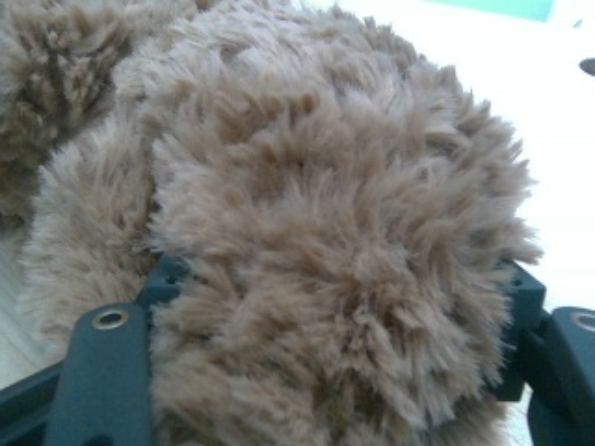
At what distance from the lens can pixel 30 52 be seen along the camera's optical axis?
0.418 feet

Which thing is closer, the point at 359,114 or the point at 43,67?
the point at 359,114

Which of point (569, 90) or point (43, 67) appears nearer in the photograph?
point (43, 67)

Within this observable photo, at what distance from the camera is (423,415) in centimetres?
6.7

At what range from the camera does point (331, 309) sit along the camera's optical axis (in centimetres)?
6.9

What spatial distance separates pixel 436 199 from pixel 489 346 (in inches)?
1.10

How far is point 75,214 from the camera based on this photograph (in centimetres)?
9.4

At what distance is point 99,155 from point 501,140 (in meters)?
0.090

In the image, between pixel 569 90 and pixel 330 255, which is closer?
pixel 330 255

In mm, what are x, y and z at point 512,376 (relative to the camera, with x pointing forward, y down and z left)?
(75, 28, -40)

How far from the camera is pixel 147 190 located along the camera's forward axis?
0.296 feet

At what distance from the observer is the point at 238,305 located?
0.070 meters

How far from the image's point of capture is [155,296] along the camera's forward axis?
7.4 centimetres

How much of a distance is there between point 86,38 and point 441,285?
132 millimetres

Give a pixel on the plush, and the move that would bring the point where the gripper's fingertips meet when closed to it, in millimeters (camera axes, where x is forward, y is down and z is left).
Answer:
(324, 231), offset (-39, -5, 2)

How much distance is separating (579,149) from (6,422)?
29.1 centimetres

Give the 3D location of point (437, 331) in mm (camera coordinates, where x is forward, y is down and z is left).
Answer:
(69, 19, -24)

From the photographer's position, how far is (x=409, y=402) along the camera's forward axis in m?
0.066
